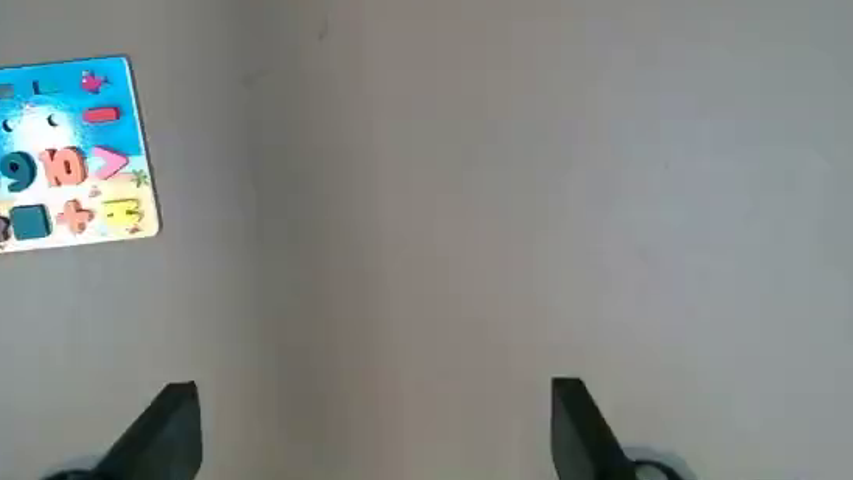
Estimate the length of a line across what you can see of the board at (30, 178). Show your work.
True size ≈ 17.8 cm
Edge pixels: (19, 67), (37, 247)
Size in the image = √((37 − 19)² + (247 − 67)²) = 181 px
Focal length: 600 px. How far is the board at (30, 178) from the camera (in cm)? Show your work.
Depth = focal length × true size ÷ size in the image = 600 × 17.8 ÷ 181 = 59.0 cm
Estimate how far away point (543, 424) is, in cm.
64.1
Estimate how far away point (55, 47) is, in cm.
57.0
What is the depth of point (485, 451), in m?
0.648
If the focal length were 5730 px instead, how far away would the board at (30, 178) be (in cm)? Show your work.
Depth = focal length × true size ÷ size in the image = 5730 × 17.8 ÷ 181 = 563.5 cm
